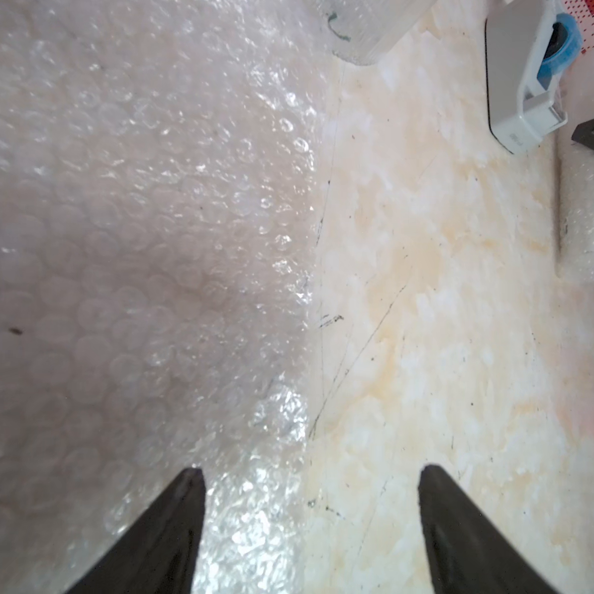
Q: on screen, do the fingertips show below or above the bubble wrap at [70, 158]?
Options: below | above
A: below
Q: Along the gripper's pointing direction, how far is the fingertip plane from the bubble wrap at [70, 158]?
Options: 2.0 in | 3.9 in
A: 2.0 in
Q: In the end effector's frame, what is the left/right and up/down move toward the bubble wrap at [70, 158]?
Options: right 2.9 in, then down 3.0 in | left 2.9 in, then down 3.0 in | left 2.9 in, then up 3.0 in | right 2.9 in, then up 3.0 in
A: left 2.9 in, then up 3.0 in
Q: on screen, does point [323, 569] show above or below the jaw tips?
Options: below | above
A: below
